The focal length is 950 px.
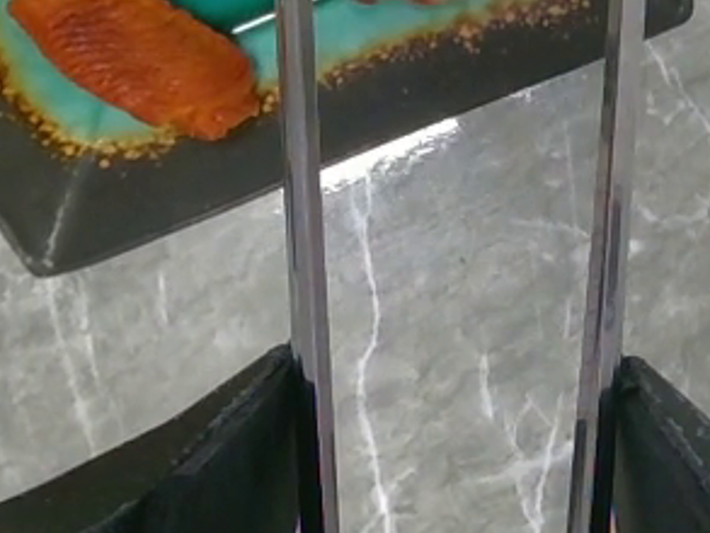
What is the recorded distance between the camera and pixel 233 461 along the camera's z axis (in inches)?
4.29

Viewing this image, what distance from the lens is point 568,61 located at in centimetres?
26.3

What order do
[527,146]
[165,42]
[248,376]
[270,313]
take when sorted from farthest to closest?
[270,313] → [527,146] → [165,42] → [248,376]

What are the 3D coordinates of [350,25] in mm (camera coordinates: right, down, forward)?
(-1, -68, 272)

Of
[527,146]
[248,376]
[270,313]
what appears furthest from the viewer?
[270,313]

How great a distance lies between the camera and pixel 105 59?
26.4 cm

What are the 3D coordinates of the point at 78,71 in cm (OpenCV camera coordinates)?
(-7.2, -5.2, 26.5)

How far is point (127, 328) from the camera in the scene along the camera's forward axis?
0.33 meters

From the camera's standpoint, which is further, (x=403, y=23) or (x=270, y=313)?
(x=270, y=313)

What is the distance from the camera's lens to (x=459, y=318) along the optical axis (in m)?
0.33

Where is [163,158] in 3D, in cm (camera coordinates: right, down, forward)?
(-5.4, -3.1, 28.5)

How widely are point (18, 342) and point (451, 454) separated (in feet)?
0.51

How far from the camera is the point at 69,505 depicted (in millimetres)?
90

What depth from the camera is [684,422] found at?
0.11m

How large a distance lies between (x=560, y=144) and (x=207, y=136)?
0.11 metres

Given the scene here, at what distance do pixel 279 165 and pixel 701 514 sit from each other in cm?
21.1

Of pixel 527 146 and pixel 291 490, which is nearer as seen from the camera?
pixel 291 490

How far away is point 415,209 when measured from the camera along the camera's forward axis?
31.2cm

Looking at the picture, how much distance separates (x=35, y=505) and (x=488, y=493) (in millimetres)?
290

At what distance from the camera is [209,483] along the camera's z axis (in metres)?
0.10

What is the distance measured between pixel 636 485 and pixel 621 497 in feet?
0.04

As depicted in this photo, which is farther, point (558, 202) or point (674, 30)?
point (558, 202)

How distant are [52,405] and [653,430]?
0.917ft
